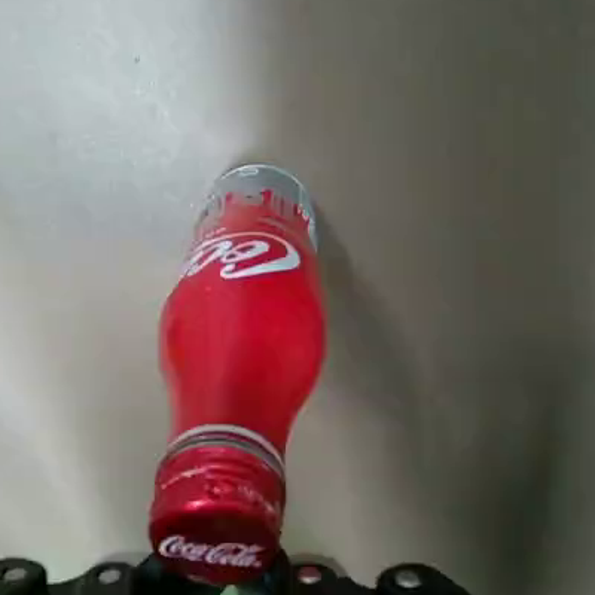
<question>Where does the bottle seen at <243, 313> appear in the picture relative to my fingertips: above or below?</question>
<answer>Above.</answer>
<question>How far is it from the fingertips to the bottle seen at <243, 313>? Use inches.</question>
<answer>~2.3 inches.</answer>
